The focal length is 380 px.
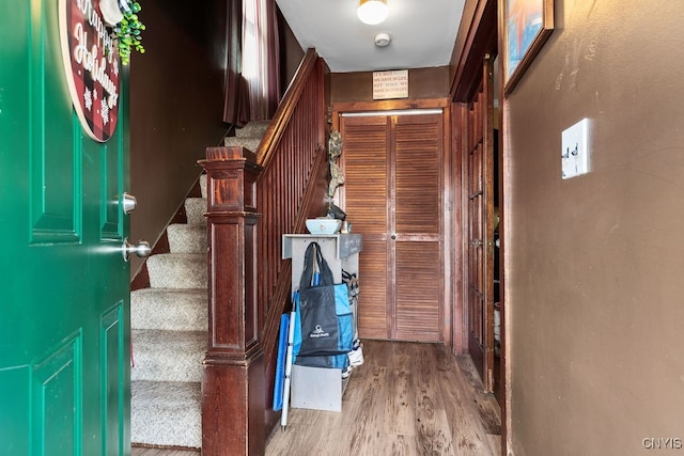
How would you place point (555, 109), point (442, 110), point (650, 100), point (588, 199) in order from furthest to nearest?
point (442, 110)
point (555, 109)
point (588, 199)
point (650, 100)

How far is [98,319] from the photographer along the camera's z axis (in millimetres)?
912

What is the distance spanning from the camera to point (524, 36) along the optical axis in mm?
1217

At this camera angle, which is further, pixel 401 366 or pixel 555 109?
pixel 401 366

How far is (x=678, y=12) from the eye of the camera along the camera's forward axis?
1.80 feet

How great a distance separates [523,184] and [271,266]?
1317 millimetres

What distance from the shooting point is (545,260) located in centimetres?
110

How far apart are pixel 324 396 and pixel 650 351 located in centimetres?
182

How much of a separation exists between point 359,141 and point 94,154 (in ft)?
9.19

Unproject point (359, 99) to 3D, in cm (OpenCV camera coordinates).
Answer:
(16, -119, 352)

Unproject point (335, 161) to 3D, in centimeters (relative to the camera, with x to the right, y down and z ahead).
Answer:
(-6, -59, 339)

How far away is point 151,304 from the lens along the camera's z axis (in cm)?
221

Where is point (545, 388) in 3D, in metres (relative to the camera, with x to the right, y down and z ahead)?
(0.59, 0.46, 1.10)

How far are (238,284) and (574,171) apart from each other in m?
1.26

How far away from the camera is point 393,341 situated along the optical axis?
3.44 metres

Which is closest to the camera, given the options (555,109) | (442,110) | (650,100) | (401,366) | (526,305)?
(650,100)

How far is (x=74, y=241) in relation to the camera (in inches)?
31.6

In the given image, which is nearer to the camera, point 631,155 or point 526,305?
point 631,155

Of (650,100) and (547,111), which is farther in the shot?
(547,111)

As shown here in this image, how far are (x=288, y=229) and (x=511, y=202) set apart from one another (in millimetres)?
1343

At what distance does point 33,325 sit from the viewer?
65 cm

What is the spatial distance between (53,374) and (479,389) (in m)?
2.37

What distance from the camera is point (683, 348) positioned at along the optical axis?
55cm
